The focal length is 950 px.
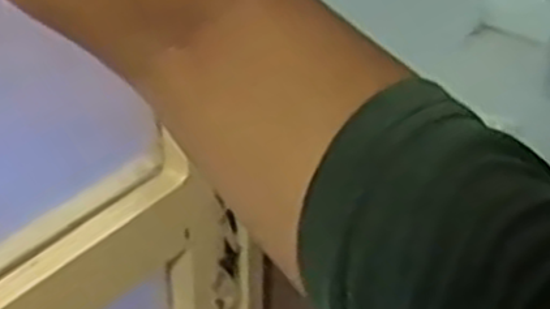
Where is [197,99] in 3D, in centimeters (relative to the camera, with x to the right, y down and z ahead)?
(-2.6, -1.9, 32.5)

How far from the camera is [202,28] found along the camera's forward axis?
0.316 meters

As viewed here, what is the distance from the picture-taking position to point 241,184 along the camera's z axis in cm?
32.4

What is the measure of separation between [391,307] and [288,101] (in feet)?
0.250

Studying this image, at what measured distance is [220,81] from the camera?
1.047 feet

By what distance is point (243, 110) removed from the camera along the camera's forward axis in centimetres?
31.7

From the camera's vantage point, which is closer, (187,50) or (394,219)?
(394,219)

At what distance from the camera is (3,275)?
52.4cm

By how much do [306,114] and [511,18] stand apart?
623mm

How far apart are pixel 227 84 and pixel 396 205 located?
0.076m

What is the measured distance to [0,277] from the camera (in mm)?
524

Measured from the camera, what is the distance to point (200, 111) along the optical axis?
32.6 cm

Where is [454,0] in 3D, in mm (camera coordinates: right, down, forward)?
(170, -146, 887)

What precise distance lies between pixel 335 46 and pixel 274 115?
0.105ft

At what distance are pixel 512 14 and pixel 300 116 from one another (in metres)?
0.620

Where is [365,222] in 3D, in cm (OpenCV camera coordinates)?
(2.7, 2.0, 28.0)

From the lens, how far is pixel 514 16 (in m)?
0.878

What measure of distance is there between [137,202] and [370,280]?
274 mm

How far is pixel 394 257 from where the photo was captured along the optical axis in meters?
0.277
